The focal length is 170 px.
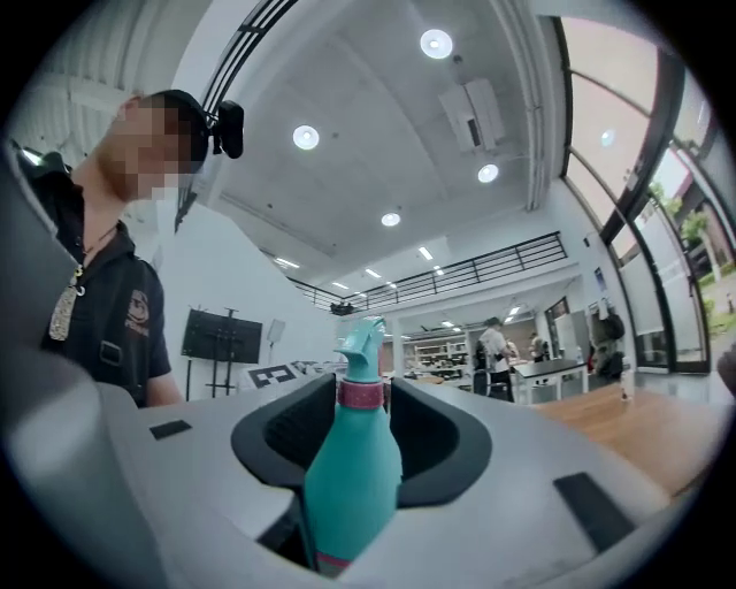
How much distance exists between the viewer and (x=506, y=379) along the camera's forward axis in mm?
1806

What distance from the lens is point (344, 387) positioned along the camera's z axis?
0.10m

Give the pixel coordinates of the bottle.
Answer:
(350, 473)

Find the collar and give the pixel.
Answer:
(359,394)

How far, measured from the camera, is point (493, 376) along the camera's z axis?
1893 millimetres
